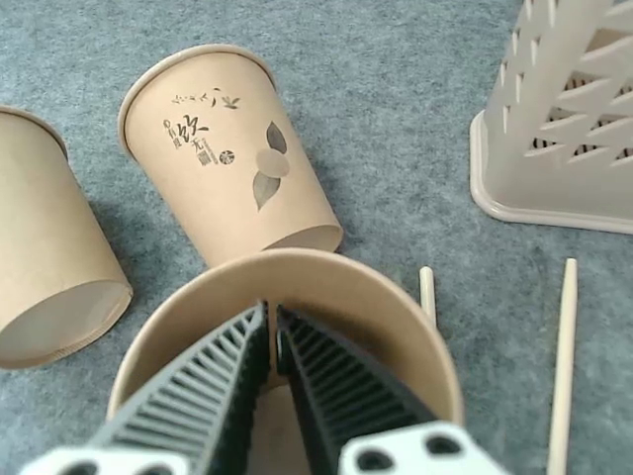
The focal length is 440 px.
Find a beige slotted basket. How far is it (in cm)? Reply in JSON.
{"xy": [552, 133], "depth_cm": 16.7}
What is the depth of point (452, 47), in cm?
27.8
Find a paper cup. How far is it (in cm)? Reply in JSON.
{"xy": [205, 126], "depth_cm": 16.8}
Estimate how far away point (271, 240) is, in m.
0.156
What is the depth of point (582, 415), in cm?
17.4
